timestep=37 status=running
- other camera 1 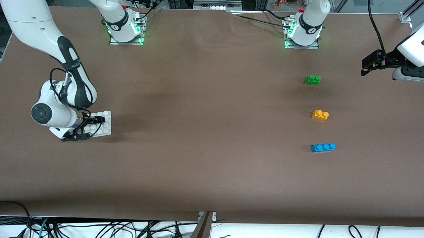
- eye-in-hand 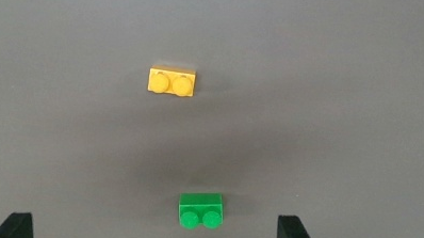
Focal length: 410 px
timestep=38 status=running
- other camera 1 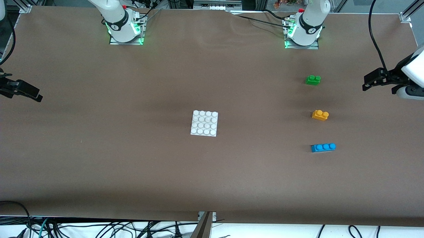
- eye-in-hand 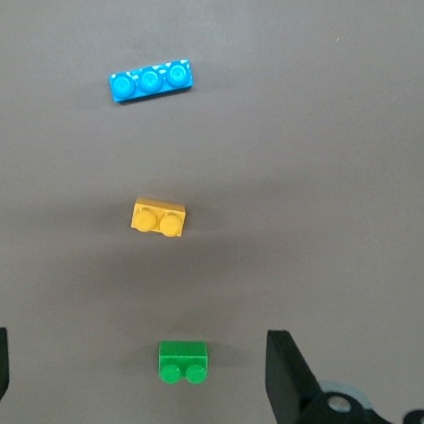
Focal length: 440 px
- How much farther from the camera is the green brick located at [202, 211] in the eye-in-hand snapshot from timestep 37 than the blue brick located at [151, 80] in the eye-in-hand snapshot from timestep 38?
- 9.8 centimetres
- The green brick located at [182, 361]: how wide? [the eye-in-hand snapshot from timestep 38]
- ~6.4 centimetres
